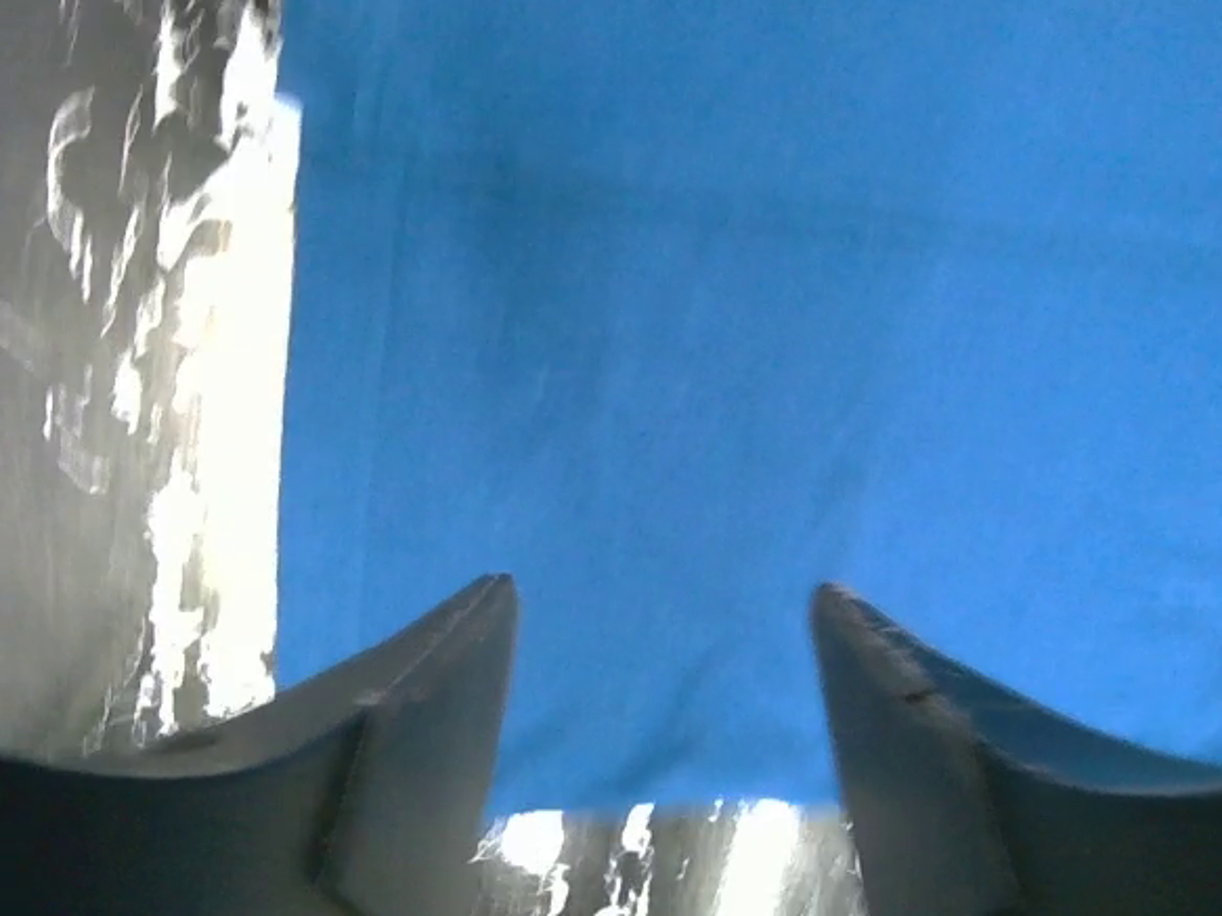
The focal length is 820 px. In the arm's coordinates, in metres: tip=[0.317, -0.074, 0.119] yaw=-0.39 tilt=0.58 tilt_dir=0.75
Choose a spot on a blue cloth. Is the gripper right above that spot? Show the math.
Blue cloth: pixel (797, 298)
Going straight down, the gripper lands at: (572, 441)
Gap right in the image ≈ 0.069 m
Gap up in the image ≈ 0.041 m
Image right, in the arm's axes = (cos(yaw), sin(yaw)) = (cos(-0.39), sin(-0.39)) = (0.925, -0.380)
Image up, in the arm's axes = (-sin(yaw), cos(yaw)) = (0.380, 0.925)
Move = gap right * image right + gap up * image up = 0.069 * (0.925, -0.380) + 0.041 * (0.380, 0.925) = (0.079, 0.012) m
Target = tip + move = (0.317, -0.074) + (0.079, 0.012) = (0.396, -0.062) m
Distance to move = sqrt(0.079^2 + 0.012^2) = 0.080 m
Lined up (within 0.02 m)? 0.080 >= 0.02, so no
